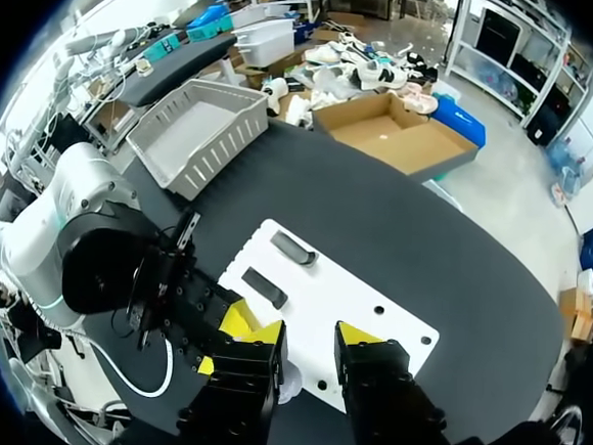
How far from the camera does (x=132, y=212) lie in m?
0.155

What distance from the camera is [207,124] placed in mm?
466

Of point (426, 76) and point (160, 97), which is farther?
point (160, 97)

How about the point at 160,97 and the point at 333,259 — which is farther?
the point at 160,97

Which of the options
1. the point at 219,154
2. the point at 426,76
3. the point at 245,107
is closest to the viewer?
the point at 219,154

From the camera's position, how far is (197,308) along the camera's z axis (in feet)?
0.438

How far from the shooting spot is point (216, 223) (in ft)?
1.112

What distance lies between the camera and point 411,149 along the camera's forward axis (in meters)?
0.475

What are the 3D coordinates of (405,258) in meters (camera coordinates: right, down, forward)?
(0.151, 0.048, 0.269)

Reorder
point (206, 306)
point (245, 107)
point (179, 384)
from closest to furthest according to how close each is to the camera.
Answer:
point (206, 306) < point (179, 384) < point (245, 107)

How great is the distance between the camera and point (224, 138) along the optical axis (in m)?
0.340

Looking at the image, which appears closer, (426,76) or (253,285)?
(253,285)

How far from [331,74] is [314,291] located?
0.795 metres

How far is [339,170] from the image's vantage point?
345mm

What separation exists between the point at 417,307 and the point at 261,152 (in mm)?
365

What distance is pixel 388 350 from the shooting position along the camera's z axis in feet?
0.239

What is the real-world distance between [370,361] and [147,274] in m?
0.155

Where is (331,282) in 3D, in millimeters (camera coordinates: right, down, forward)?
(45, 77, 265)

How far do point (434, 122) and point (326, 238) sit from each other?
0.533 metres

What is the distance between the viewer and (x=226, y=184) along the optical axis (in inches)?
14.55

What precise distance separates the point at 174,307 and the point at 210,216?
229 millimetres

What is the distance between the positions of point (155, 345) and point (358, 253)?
369mm

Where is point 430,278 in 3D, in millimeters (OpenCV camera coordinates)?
(187, 76, 251)
